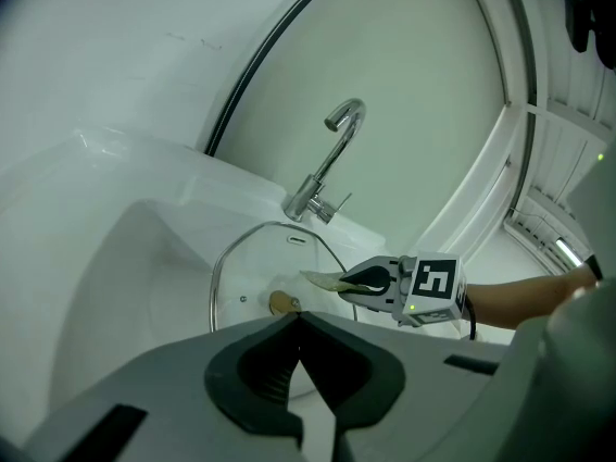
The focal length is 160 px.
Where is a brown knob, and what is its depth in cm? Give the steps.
Pixel: (285, 301)
Edge pixels: (268, 302), (299, 302)
Size in the image = 299 − 268 = 31 px
Actual size ≈ 5.8 cm
Depth = focal length × actual size / size in the image = 160 × 5.8 / 31 = 29.9 cm
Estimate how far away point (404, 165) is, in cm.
68.0
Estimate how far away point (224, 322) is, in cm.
24.3
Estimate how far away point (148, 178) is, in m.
0.219
